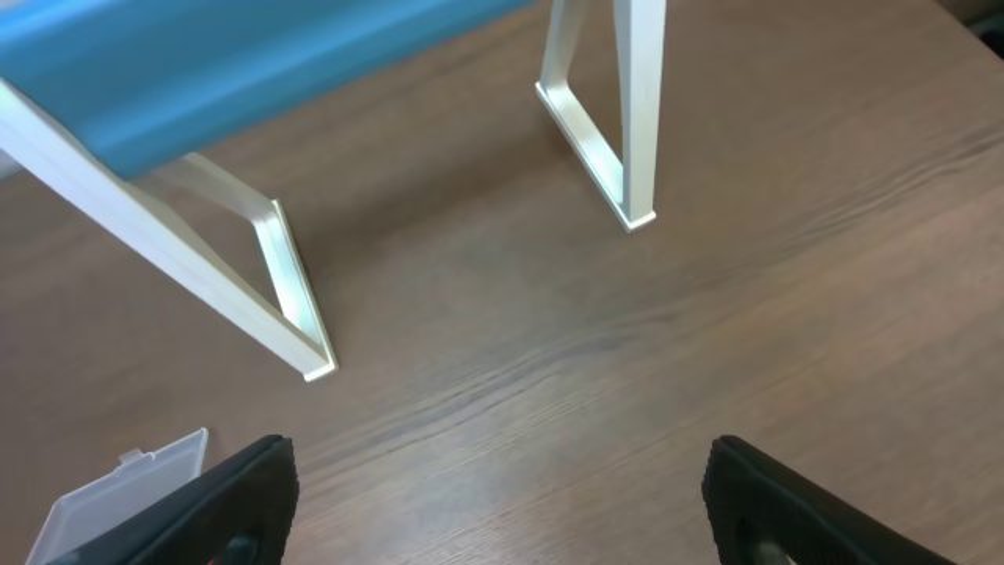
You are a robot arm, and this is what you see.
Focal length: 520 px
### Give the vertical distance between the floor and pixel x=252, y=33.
~24.3 centimetres

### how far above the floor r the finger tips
~29.5 centimetres

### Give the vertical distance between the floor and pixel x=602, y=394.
~0.0 centimetres

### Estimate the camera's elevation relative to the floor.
~39.8 centimetres

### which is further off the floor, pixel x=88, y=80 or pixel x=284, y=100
pixel x=88, y=80

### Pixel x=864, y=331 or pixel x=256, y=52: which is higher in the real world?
pixel x=256, y=52

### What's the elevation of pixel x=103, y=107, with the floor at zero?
~24.2 centimetres

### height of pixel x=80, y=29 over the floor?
~26.9 centimetres

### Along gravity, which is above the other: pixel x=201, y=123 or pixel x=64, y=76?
pixel x=64, y=76

